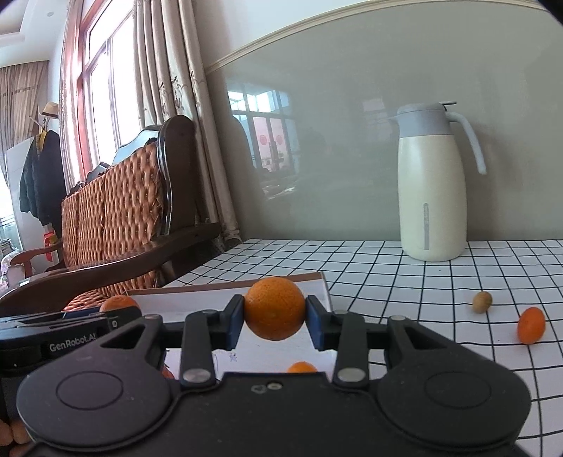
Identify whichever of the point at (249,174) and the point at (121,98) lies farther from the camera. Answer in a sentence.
The farther one is the point at (121,98).

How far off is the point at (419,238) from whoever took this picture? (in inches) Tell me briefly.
Maybe 15.7 inches.

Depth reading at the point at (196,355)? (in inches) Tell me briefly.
About 2.6 inches.

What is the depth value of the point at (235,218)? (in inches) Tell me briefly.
30.8 inches or so.

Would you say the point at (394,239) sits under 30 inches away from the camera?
Yes.

